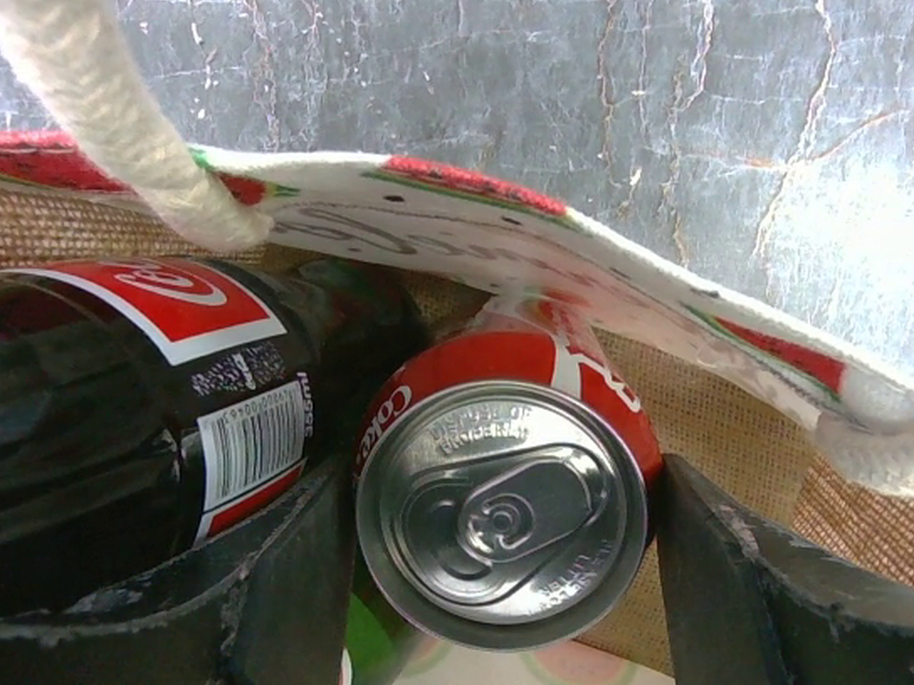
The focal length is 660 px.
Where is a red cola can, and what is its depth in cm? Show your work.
Pixel: (511, 457)
Opposite edges: (412, 361), (604, 616)
Span in the image = sqrt((604 - 412)^2 + (616 - 361)^2) = 319 px
Actual span: about 6.1 cm
Distance from the camera = focal length * actual span / span in the image = 660 * 6.1 / 319 = 12.6 cm
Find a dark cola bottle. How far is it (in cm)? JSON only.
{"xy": [157, 395], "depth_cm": 9.0}
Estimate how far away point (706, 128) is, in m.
0.216
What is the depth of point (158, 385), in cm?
9.1
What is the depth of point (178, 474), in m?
0.091
